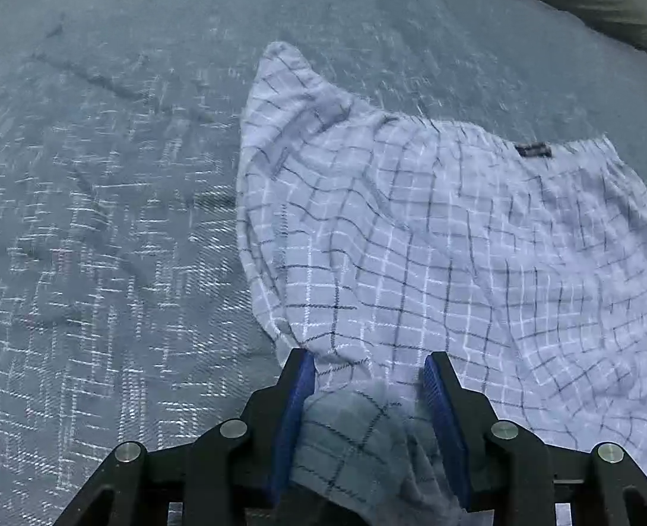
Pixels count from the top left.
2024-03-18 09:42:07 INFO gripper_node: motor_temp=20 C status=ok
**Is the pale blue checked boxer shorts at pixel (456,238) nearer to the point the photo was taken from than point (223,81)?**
yes

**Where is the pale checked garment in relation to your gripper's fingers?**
Part of the checked garment is between the gripper's two fingers.

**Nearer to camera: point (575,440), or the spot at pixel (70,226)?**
point (575,440)

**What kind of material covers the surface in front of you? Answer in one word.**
Fabric

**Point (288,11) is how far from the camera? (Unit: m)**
0.277

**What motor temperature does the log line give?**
The log line gives a motor temperature of 20 C.

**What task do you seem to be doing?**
Handling a piece of clothing

